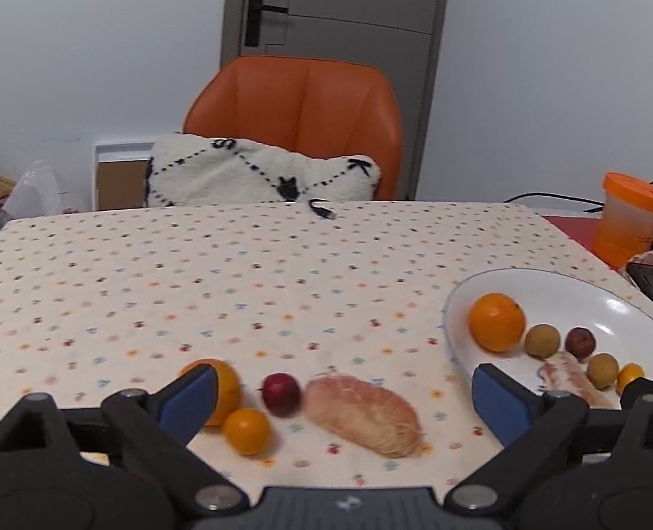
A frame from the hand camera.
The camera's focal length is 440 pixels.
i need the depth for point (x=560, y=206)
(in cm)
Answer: 109.8 cm from the camera.
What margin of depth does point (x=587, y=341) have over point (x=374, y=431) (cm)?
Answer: By about 5.7 cm.
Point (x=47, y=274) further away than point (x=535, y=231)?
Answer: no
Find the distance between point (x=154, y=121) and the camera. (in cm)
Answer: Approximately 152.4 cm.
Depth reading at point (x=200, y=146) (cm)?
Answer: The camera is 82.5 cm from point (x=200, y=146).
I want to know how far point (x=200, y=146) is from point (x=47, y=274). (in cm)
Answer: approx 54.0 cm
